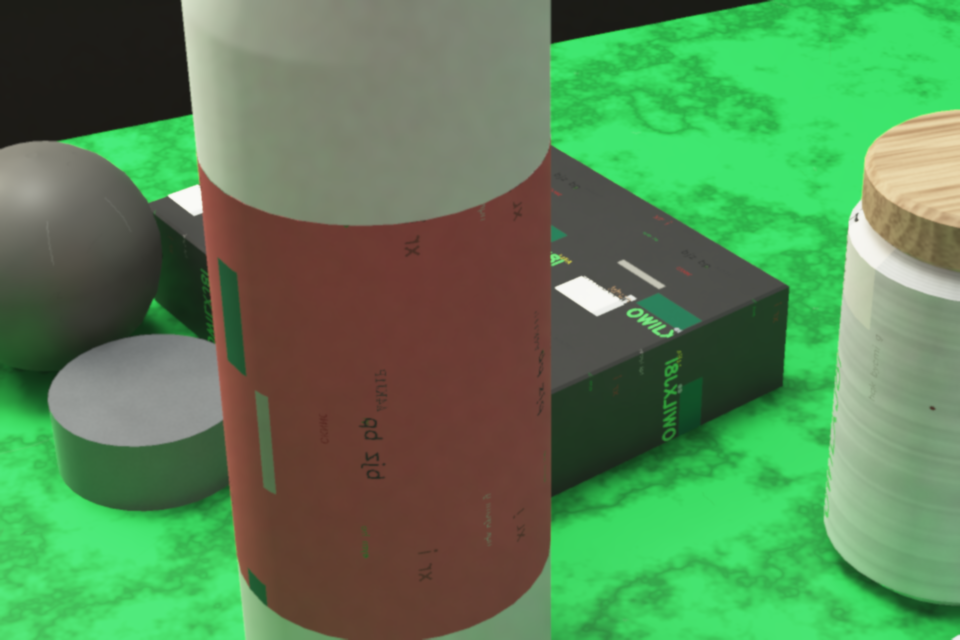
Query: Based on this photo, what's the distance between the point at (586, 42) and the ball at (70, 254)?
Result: around 11.5 in
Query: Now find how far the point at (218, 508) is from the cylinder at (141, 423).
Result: around 1.3 in
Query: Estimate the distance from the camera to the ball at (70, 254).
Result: around 24.5 in
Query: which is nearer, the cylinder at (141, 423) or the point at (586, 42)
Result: the cylinder at (141, 423)
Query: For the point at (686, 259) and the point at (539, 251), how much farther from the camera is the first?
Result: around 6.9 in
